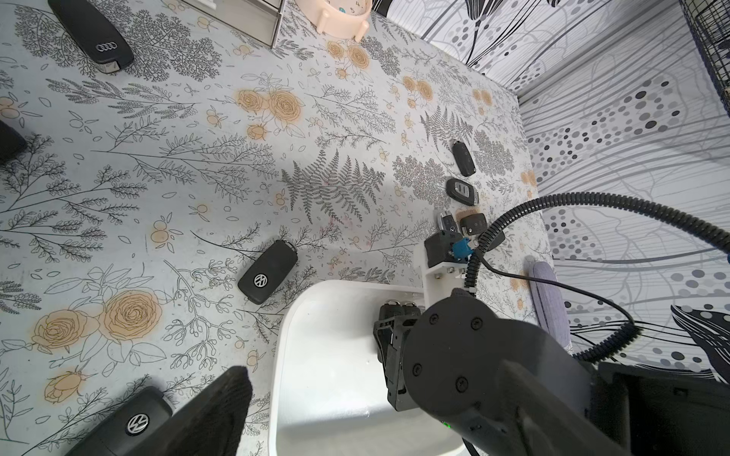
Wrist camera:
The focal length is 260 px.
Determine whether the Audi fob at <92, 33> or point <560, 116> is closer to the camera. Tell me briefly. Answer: The Audi fob at <92, 33>, I think.
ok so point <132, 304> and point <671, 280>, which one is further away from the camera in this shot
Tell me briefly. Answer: It would be point <671, 280>.
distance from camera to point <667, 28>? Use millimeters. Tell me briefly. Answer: Maybe 528 millimetres.
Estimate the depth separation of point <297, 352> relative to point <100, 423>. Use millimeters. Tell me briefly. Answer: Approximately 87 millimetres.
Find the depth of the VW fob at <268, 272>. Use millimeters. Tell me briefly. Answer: That's 266 millimetres.
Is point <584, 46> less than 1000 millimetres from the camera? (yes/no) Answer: yes
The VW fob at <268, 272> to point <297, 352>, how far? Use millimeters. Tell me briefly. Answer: 87 millimetres
